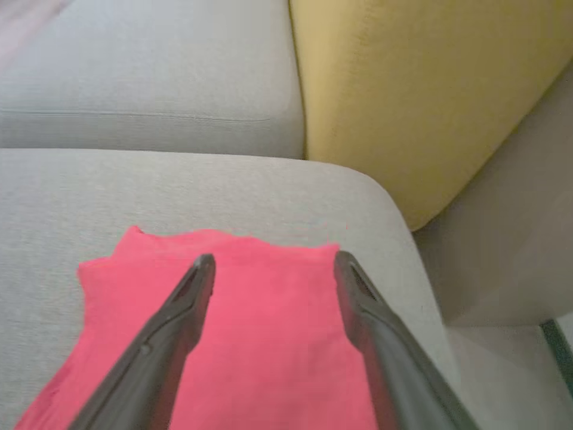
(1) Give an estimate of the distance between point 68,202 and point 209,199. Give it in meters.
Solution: roughly 0.149 m
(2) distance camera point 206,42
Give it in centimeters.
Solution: roughly 61.6 cm
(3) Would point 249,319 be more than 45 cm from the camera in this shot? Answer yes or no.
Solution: no
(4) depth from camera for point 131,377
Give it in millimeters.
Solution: roughly 57 mm
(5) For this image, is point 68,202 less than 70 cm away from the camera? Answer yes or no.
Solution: yes
